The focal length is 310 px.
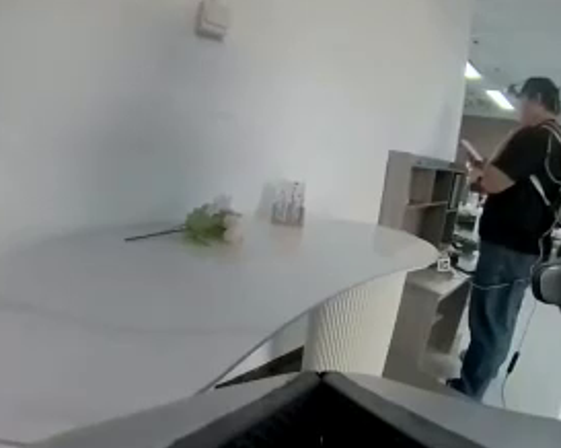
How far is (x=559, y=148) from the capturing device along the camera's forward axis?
1166mm

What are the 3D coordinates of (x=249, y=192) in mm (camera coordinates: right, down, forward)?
(-107, -110, 1073)

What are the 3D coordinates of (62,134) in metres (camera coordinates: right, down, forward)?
(-0.534, -0.214, 0.678)

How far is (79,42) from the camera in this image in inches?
25.06

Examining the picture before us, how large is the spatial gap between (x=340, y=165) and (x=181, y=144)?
718 mm

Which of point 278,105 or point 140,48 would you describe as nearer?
point 140,48

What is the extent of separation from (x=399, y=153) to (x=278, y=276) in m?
1.21

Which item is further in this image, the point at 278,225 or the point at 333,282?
the point at 278,225

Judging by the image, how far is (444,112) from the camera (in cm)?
193.3

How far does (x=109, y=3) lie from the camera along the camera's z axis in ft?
2.12

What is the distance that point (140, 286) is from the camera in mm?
535

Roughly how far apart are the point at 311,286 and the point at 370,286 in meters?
0.33

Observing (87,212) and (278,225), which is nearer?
(87,212)

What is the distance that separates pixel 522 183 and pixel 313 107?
1.11 metres

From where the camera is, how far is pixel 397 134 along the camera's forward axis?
1.58 metres

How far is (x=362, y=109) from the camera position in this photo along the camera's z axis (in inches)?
53.07

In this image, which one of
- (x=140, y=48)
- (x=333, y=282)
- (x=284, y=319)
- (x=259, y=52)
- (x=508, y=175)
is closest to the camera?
(x=284, y=319)

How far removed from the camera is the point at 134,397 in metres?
0.30

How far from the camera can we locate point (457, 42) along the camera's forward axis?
1846 millimetres

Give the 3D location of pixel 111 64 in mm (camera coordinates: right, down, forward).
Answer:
(-433, -398, 702)

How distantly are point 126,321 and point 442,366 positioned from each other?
2.14m

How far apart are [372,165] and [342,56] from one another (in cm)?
55.9

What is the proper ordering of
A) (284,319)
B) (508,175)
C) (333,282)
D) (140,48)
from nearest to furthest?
(284,319)
(333,282)
(140,48)
(508,175)
